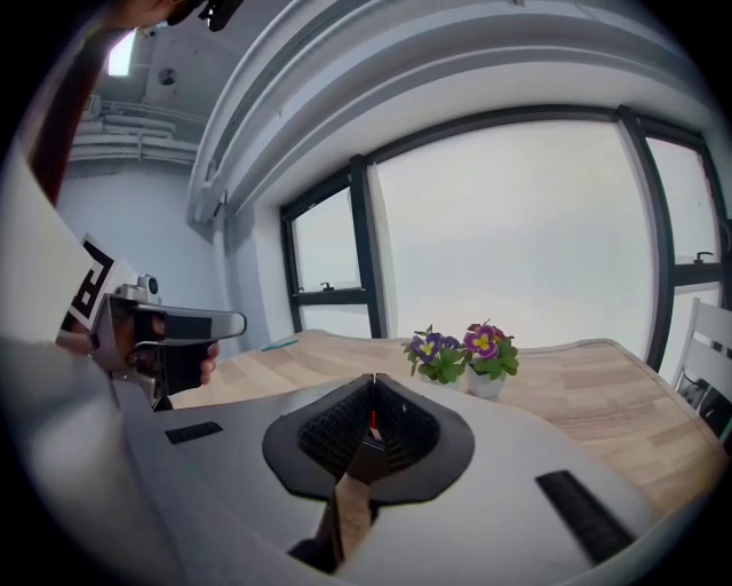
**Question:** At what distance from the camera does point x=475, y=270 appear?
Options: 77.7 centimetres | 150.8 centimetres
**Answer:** 77.7 centimetres

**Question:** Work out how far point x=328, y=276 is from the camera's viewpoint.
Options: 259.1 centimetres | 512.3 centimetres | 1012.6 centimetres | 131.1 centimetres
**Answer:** 131.1 centimetres

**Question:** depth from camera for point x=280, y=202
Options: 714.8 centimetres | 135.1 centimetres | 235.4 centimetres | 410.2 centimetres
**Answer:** 135.1 centimetres

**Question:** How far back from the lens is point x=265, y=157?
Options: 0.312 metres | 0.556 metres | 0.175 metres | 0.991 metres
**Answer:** 0.991 metres

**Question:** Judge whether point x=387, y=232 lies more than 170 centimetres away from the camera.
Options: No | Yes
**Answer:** No

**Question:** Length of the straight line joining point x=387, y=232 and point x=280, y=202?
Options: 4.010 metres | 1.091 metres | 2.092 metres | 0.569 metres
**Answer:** 1.091 metres

